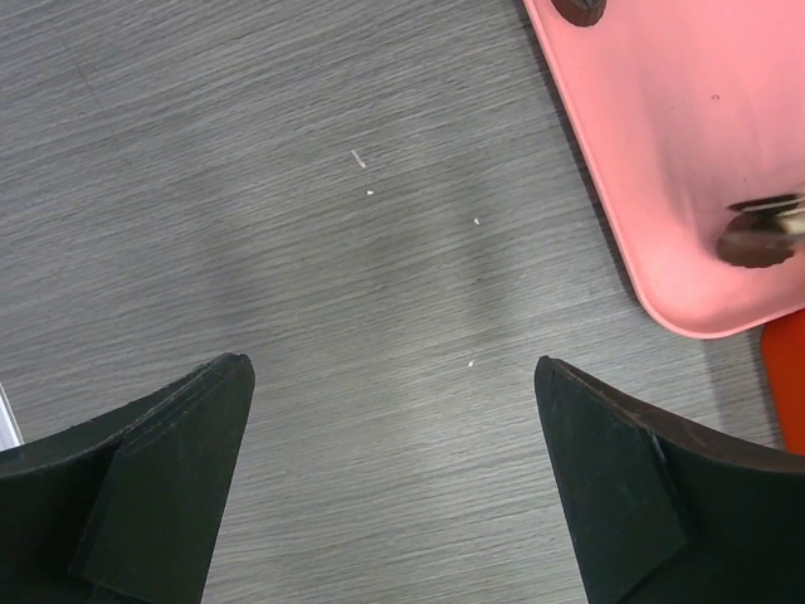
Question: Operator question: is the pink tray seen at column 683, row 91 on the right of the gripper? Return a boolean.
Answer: true

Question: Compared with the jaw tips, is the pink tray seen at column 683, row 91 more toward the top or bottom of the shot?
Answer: top

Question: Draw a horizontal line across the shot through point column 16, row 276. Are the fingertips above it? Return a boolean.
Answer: false

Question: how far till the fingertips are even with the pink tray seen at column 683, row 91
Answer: 0.139 meters

